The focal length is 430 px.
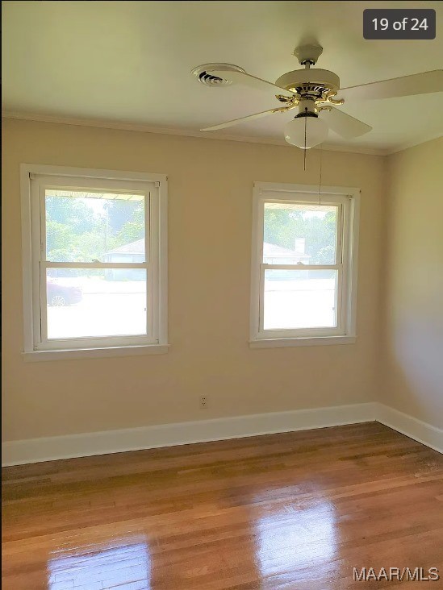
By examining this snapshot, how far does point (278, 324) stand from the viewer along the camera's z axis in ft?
12.8

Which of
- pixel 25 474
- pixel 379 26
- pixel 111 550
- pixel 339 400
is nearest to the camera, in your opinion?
pixel 379 26

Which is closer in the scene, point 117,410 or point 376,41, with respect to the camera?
point 376,41

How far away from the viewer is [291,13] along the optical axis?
69.9 inches

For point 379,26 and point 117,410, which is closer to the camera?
point 379,26

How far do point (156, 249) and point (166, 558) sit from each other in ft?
6.95

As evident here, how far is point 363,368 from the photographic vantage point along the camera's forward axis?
4.12 m

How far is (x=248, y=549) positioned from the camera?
2275 millimetres

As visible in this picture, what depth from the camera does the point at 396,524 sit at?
250 cm

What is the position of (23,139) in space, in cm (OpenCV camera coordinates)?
(-140, -110, 306)

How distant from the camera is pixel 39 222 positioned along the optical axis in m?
3.16

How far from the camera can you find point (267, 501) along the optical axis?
2729mm

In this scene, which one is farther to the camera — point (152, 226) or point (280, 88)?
point (152, 226)

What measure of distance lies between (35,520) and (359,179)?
3.63 m

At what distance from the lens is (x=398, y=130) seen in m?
3.34

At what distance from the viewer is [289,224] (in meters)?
3.84

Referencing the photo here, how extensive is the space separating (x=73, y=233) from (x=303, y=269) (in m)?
1.98

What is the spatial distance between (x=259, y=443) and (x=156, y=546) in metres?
1.48

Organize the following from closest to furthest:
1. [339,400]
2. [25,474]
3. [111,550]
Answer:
[111,550] → [25,474] → [339,400]

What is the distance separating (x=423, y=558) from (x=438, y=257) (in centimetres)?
220

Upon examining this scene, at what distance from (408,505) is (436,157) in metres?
2.60

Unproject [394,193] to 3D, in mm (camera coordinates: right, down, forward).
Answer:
(1575, -919, 3928)

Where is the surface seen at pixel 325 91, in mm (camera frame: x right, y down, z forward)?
(492, -964, 2047)
